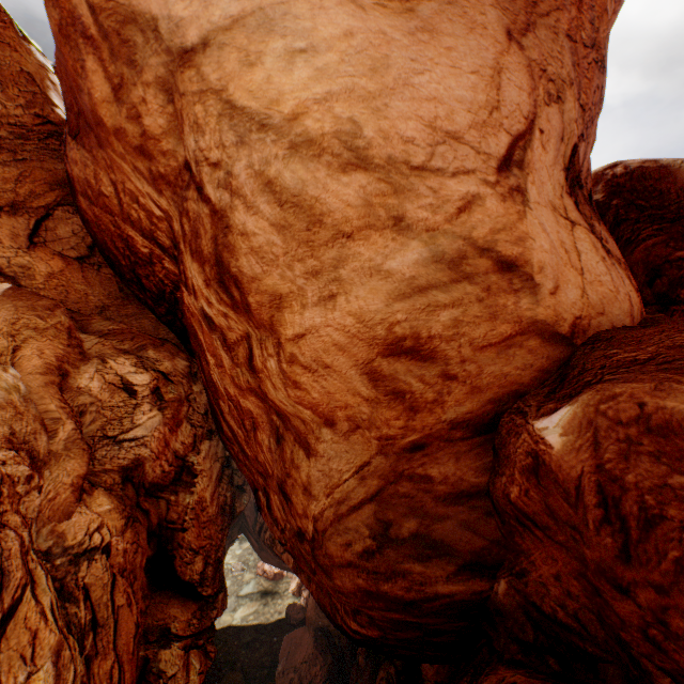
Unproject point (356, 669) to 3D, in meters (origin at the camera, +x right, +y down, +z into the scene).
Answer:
(0.89, 20.16, 21.05)

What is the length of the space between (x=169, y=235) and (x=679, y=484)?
538 inches

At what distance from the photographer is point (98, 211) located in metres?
13.0

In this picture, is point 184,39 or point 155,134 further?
point 155,134

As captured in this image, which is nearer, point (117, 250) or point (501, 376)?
point (501, 376)

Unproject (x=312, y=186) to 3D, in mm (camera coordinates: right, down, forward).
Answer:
(-571, -3021, 6645)

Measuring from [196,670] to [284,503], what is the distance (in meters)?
6.98

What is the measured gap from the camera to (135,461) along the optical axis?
10.7 metres

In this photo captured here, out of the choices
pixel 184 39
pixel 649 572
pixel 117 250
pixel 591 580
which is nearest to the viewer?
pixel 649 572

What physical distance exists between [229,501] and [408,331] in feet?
38.5

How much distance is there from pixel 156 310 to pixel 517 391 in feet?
49.1

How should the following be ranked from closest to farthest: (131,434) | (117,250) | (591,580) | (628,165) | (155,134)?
1. (591,580)
2. (155,134)
3. (131,434)
4. (117,250)
5. (628,165)

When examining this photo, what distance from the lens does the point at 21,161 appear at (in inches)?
555

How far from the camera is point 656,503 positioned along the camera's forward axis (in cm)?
538

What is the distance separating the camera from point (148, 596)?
9.70m

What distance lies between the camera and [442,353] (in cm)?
730

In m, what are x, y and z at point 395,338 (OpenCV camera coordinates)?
(1.12, -0.08, 7.12)

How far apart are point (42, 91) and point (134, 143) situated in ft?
37.0

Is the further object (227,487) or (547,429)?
(227,487)

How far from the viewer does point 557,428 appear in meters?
6.66

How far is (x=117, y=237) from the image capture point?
13.5 m

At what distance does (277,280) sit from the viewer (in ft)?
24.8

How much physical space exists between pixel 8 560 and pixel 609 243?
16594mm
